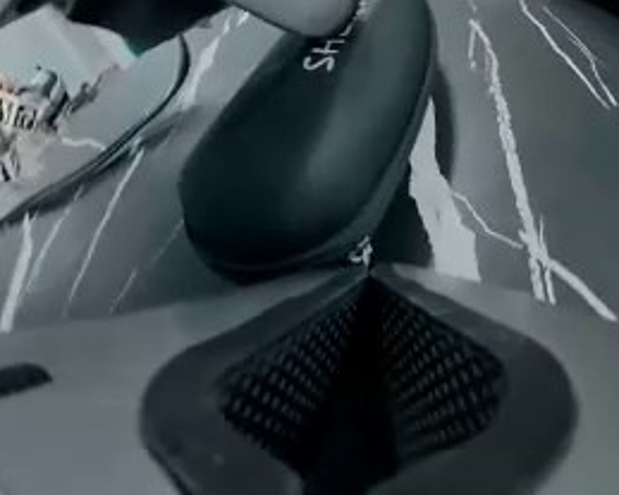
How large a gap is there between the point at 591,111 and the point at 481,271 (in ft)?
0.289

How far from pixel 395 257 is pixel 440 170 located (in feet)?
0.130

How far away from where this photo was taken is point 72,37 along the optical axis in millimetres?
1557

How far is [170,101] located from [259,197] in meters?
0.157

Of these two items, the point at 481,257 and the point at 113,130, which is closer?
the point at 481,257

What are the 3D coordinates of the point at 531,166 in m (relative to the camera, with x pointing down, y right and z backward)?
(-0.026, 0.084, -0.120)

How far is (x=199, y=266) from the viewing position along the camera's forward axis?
0.498 ft

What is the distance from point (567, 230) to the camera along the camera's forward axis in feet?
0.352

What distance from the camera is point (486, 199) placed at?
12.3cm

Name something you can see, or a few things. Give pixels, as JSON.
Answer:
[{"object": "dark grey glasses case", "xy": [309, 123]}]

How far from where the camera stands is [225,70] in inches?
8.53

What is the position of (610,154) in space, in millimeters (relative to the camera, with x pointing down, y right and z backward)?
(-26, 116, -109)

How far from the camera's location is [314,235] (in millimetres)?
104

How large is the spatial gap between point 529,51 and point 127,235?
0.724 ft

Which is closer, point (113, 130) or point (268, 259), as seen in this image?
point (268, 259)

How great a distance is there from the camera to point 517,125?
129mm

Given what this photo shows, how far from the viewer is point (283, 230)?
0.104m

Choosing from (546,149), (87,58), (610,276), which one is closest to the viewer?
(610,276)
